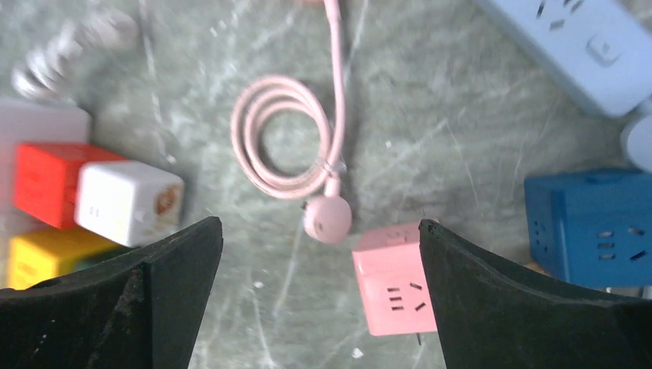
Moving a pointer rightward across the image, is the blue cube seen at column 587, row 207 reached after the plug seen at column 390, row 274? Answer in JSON.
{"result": "yes"}
If the camera were level and pointing due north, would the socket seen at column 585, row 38 be toward the east or west? Answer in JSON.
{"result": "east"}
From the wrist camera's view, which side of the socket faces toward the gripper: left or right? Answer in JSON.
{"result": "left"}
If this photo were flipped vertically, top to bottom, would the plug be on the right or left side of the blue cube seen at column 587, row 207? Answer in JSON.
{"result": "left"}
Which of the plug or the blue cube seen at column 587, row 207 sits with a smaller gap to the image's upper border? Answer in JSON.
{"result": "the blue cube"}
